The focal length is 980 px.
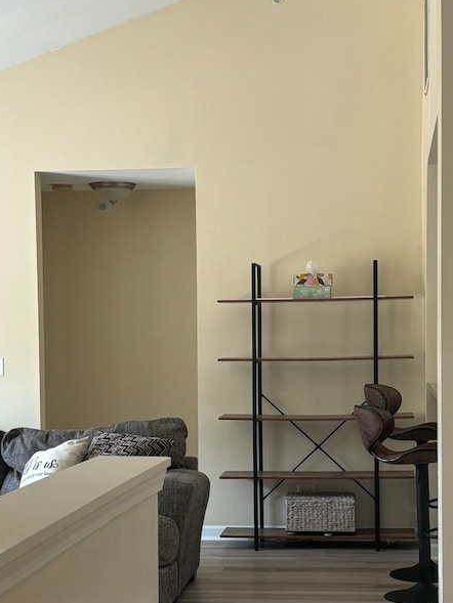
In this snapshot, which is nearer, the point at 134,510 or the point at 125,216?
the point at 134,510

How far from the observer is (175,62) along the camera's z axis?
624cm

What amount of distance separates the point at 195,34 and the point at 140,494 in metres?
4.52

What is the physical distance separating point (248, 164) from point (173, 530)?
2.59 meters

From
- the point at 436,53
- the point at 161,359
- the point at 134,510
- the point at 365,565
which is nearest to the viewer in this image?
the point at 134,510

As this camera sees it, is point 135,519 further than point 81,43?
No

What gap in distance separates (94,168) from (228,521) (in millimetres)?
2412

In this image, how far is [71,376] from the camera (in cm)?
780

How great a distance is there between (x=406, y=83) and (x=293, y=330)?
1.68 meters

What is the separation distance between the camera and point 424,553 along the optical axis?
4.75 m

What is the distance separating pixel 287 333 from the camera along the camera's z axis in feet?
20.4

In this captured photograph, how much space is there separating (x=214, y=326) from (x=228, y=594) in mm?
1933

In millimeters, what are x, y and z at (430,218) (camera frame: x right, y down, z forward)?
(1213, -492, 5784)

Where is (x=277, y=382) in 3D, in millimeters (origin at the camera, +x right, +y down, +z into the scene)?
(325, 519, 6229)

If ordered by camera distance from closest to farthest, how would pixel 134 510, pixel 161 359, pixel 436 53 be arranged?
pixel 134 510, pixel 436 53, pixel 161 359

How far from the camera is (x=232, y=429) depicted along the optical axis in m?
6.21

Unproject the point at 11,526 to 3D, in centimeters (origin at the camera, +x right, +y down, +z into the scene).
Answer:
(-34, 36, 153)

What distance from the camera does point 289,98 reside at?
20.3ft

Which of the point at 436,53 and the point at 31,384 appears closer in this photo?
the point at 436,53

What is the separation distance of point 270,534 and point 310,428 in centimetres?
72

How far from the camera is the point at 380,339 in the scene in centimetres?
612

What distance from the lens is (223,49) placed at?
6.22 metres

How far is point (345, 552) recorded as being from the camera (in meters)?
5.76
